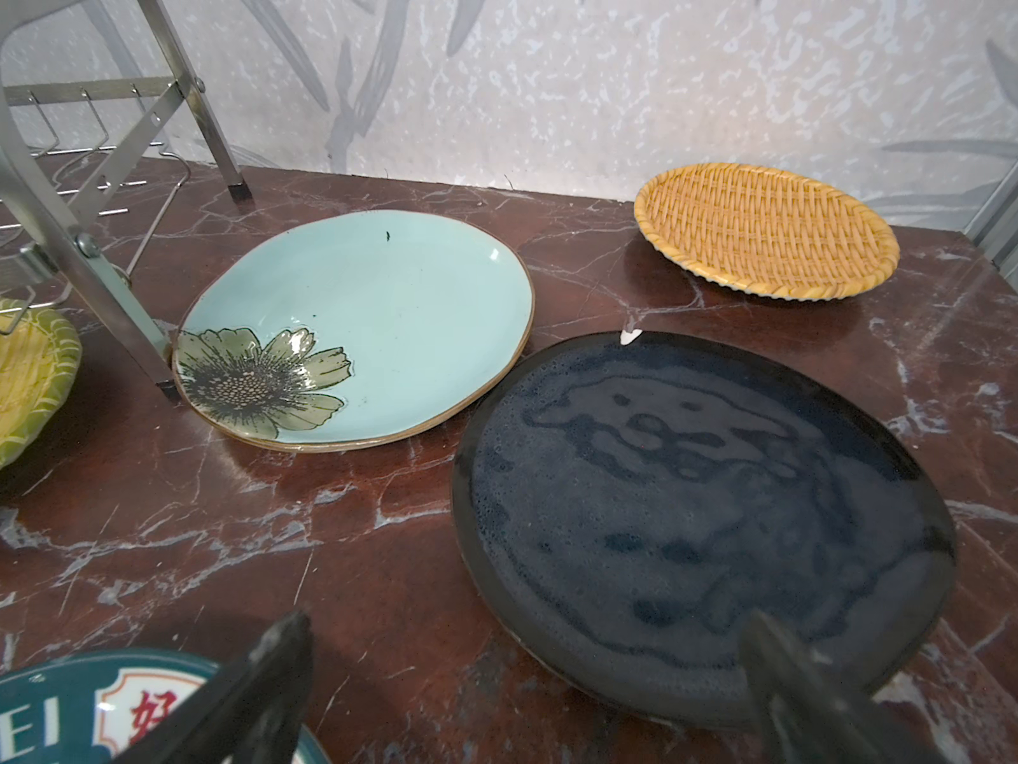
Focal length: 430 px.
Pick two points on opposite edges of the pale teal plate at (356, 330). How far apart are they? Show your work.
Actual span ~ 19.1 cm
Edge pixels: (176, 373), (532, 289)
Apparent span = sqrt((532 - 176)**2 + (373 - 289)**2) = 366 px
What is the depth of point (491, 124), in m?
0.398
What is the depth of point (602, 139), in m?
0.390
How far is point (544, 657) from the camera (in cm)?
13.9
